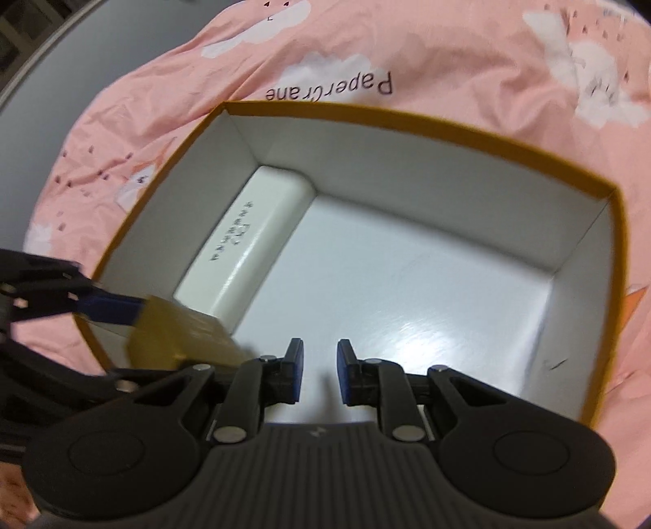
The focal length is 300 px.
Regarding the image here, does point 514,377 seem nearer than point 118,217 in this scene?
Yes

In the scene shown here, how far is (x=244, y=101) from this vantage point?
21.1cm

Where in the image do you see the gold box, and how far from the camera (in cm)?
(179, 334), 14.0 cm

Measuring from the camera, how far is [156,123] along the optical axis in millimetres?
376

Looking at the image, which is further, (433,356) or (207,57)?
(207,57)

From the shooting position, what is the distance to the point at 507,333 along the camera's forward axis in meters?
0.196

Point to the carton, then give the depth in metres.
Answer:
[407, 118], 0.163 metres

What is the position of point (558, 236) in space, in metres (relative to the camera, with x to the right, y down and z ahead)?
(0.175, -0.027, 0.174)

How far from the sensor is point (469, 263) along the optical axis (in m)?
0.225

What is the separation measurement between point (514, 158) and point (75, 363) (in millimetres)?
405

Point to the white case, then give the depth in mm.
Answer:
[248,244], 261 mm

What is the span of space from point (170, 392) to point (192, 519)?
0.042 metres

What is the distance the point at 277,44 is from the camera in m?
0.343

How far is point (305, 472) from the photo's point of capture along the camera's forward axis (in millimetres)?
44

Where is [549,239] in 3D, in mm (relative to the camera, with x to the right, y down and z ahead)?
(174, -25, 184)

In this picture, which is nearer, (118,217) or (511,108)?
(511,108)

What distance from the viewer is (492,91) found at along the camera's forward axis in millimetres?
211

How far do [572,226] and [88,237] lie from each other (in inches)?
19.62

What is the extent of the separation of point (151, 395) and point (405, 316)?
195mm

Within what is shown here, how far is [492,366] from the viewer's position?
191 mm
